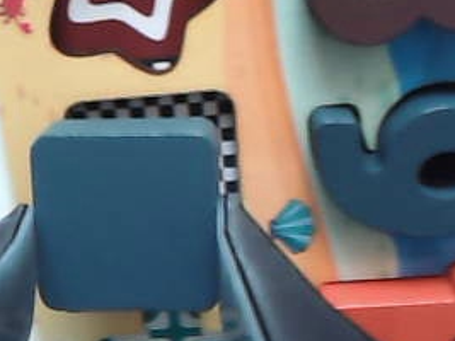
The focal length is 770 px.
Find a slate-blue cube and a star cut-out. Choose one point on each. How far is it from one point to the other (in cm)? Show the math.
Slate-blue cube: pixel (125, 190), depth ≈ 11.7 cm
Star cut-out: pixel (130, 16), depth ≈ 15.6 cm
Difference across the image ≈ 3.0 cm
Depth difference = 15.6 - 11.7 = 3.9 cm
Total distance = √(difference across the image² + depth difference²) = √(3.0² + 3.9²) = 4.9 cm
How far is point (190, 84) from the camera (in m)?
0.155
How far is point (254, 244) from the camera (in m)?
0.100
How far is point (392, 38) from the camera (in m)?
0.143
